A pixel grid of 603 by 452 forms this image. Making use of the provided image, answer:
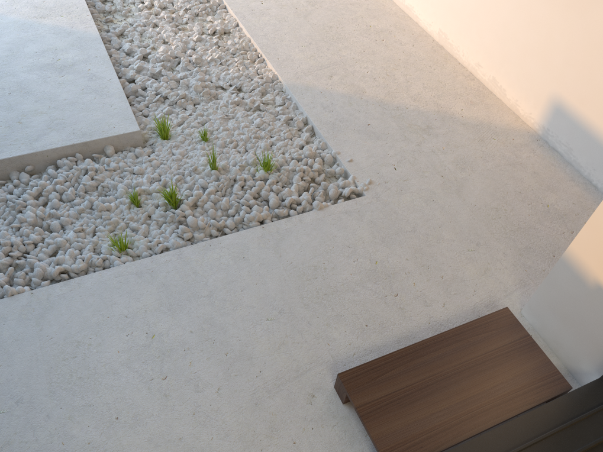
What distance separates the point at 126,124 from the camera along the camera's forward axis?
2507 mm

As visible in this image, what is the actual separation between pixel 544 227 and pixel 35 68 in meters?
2.60

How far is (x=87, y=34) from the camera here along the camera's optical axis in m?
3.01

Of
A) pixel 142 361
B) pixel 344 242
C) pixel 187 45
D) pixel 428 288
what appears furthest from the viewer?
pixel 187 45

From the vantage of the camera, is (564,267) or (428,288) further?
(428,288)

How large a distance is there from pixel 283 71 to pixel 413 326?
5.66 ft

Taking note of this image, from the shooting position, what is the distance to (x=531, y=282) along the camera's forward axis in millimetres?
2109

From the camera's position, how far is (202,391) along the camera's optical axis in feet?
5.56

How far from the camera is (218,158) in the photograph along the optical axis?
2.51m

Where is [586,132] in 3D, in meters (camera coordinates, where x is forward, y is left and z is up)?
(2.52, -1.35, 0.44)

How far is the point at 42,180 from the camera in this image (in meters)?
2.31

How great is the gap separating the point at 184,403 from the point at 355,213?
1091mm

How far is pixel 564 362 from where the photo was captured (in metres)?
1.85

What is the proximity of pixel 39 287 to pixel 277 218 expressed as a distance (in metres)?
0.99

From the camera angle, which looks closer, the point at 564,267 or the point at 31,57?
the point at 564,267

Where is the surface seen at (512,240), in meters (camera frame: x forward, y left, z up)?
(2.26, -0.91, -0.06)

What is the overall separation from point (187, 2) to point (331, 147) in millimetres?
1619

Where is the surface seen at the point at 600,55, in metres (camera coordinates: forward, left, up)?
(2.37, -1.31, 0.74)

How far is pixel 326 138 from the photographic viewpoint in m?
2.64

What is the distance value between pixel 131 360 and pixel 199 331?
0.25 meters

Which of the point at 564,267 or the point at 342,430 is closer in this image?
the point at 342,430

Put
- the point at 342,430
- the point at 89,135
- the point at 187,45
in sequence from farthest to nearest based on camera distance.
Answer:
1. the point at 187,45
2. the point at 89,135
3. the point at 342,430

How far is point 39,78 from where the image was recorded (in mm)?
2702
